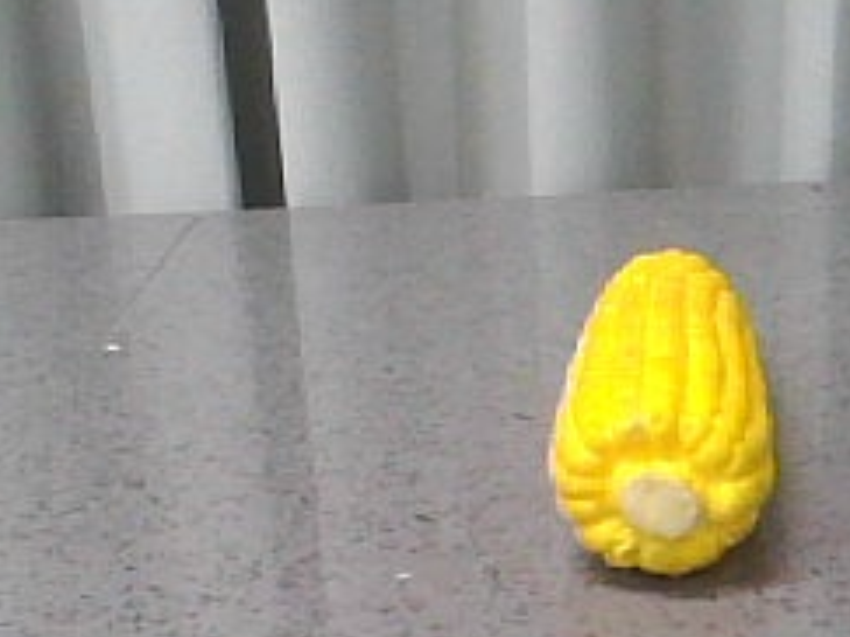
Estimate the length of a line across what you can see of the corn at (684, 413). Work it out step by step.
Real size ≈ 5.0 cm
Edges: (557, 413), (774, 413)
Size in pixels = 774 − 557 = 217 px
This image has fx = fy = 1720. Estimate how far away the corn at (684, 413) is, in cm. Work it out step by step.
Distance from the camera = focal length × real size ÷ size in pixels = 1720 × 5.0 ÷ 217 = 39.6 cm
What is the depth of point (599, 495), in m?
0.378
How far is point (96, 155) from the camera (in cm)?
80.8
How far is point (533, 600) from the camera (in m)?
0.391
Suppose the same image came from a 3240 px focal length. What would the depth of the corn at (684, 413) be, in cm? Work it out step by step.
Distance from the camera = focal length × real size ÷ size in pixels = 3240 × 5.0 ÷ 217 = 74.7 cm
